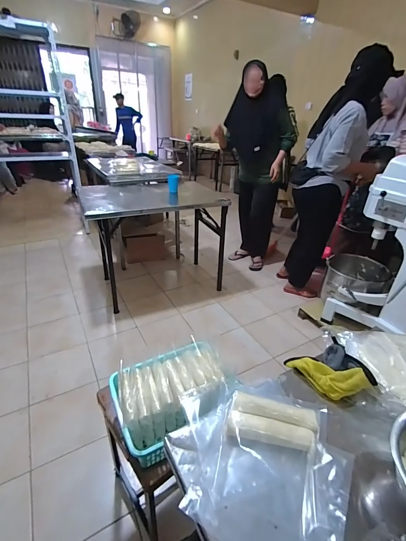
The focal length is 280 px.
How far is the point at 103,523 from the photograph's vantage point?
0.916 meters

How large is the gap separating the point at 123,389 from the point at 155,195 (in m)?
1.760

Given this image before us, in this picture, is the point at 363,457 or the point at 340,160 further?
the point at 340,160

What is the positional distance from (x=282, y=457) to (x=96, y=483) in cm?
93.4

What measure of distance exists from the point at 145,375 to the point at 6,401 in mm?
997

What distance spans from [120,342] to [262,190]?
152.9 centimetres

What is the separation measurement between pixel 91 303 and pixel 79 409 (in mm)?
735

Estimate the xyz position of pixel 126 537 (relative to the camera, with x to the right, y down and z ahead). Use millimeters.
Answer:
(-235, 821, 853)

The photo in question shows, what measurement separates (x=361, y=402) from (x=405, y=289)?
1073mm

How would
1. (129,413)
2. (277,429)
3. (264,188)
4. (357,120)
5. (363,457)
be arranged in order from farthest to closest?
(264,188)
(357,120)
(129,413)
(363,457)
(277,429)

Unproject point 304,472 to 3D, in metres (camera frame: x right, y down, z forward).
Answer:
(0.149, 0.296, 0.406)

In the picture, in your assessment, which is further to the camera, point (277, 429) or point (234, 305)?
point (234, 305)

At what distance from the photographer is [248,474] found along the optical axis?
41.4 cm

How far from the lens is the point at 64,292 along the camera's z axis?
195.1 centimetres

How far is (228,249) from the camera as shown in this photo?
2632 mm

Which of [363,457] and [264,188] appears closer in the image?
[363,457]

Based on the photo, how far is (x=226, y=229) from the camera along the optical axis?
2682mm

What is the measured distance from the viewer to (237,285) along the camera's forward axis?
7.042 feet

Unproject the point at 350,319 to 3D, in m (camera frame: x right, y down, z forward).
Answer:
(0.871, 0.292, 1.639)

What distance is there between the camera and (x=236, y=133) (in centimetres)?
210.4

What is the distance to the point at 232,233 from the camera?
267.4 cm

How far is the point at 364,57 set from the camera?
4.434ft

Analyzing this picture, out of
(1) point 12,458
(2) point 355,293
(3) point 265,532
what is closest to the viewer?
(3) point 265,532
